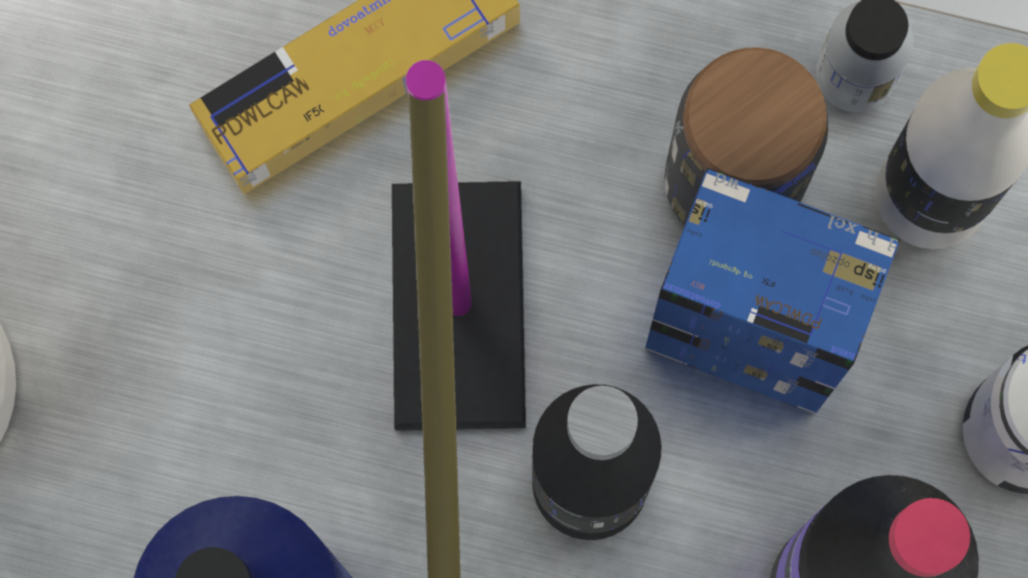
The bottle at 883,535 is at a depth of 1.08 m.
The camera depth at pixel 259,52 is 1.39 m.
From where the picture was taken, pixel 691,561 is about 1.34 m away.
The camera sees the box at 337,78 at a depth of 1.35 m.
From where the picture was taken, pixel 589,505 is about 1.20 m away.
Between pixel 454,172 and the jar at 747,127, the greater distance from the camera belongs to the jar at 747,127.
The camera is separated from pixel 82,575 by 1.34 m.
Pixel 79,156 has a depth from the camera of 1.38 m.
